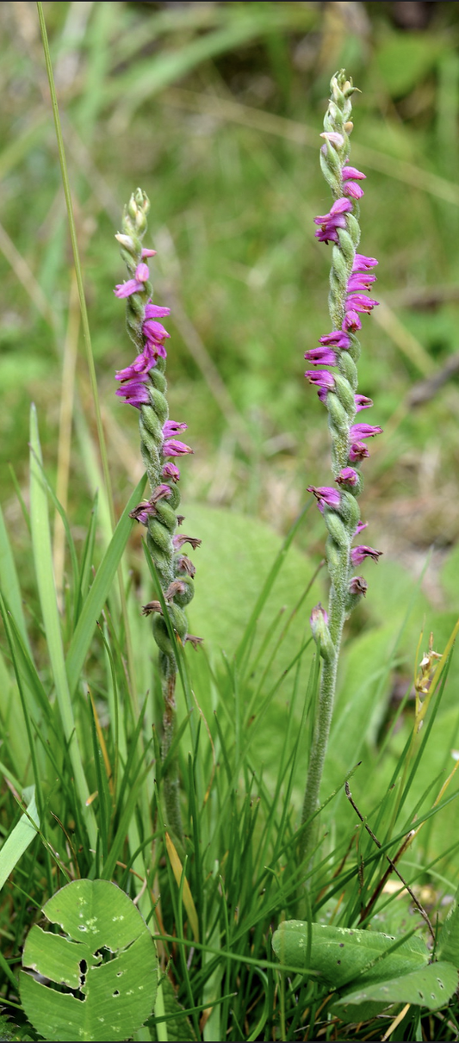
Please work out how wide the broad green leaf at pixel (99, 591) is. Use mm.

4mm

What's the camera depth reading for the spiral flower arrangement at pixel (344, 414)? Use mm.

237mm

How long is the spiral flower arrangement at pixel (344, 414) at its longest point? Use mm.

168mm

